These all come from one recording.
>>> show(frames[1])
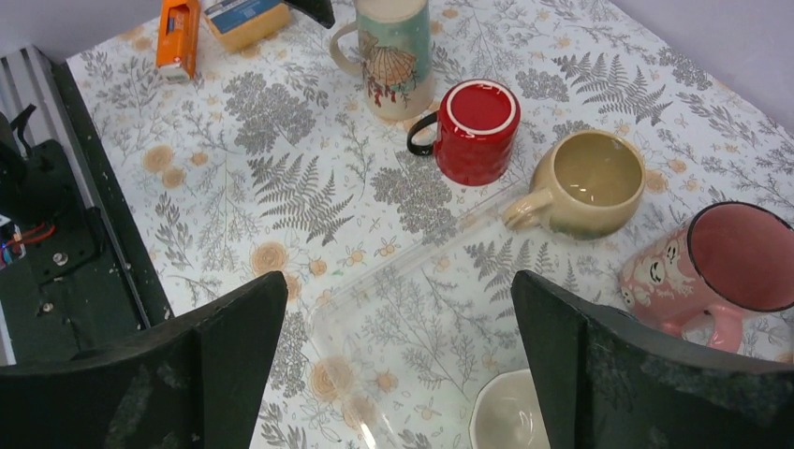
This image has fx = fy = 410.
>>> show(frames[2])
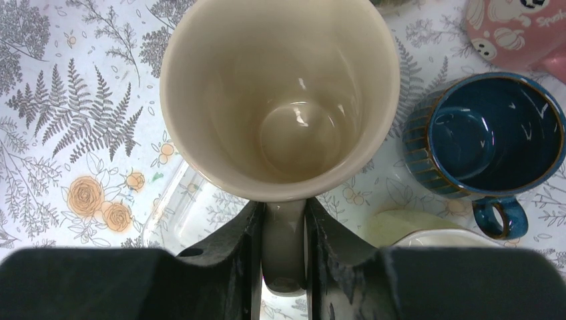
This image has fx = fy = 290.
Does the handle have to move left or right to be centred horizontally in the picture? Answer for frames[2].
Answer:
left
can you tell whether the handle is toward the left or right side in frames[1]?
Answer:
right
